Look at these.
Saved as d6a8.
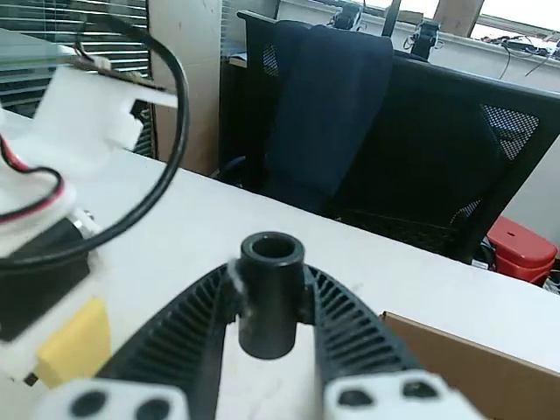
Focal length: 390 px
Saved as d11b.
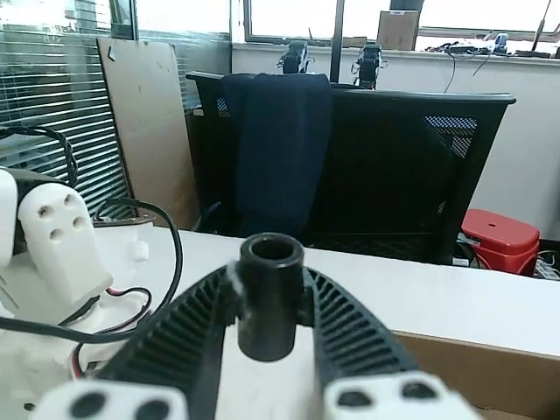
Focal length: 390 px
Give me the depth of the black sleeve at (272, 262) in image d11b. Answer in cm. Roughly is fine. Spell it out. Twelve centimetres
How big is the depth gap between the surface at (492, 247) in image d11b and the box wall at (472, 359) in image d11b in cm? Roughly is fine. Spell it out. One hundred twenty-four centimetres
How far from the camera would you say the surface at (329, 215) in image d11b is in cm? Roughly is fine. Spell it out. Seventy-six centimetres
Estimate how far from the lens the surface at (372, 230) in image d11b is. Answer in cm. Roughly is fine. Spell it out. Seventy-nine centimetres
